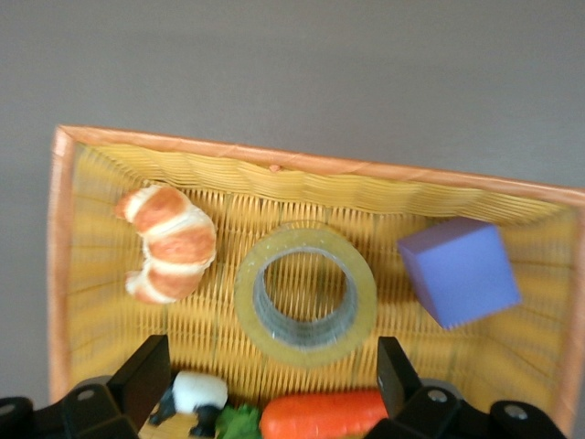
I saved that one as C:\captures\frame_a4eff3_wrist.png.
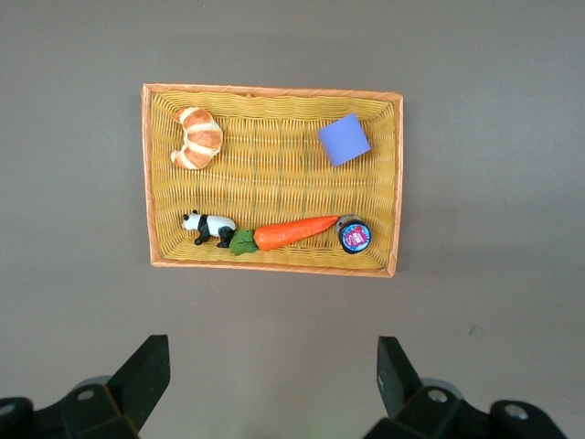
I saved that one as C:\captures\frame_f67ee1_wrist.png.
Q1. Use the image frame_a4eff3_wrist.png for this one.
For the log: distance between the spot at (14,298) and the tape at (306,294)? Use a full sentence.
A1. A string stretched from the spot at (14,298) to the tape at (306,294) would measure 0.282m.

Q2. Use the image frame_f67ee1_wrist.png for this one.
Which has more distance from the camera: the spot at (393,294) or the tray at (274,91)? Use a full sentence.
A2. Out of the tray at (274,91) and the spot at (393,294), the one further from the camera is the spot at (393,294).

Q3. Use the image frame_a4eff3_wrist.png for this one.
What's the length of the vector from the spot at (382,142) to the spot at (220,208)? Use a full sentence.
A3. The segment joining the spot at (382,142) and the spot at (220,208) has a length of 0.155m.

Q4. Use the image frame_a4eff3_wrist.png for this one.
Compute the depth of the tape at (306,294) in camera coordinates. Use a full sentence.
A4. The camera sees the tape at (306,294) at a depth of 0.327m.

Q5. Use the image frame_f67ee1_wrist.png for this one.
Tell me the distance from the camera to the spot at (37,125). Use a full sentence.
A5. Looking through the camera, the spot at (37,125) is about 0.605m away.

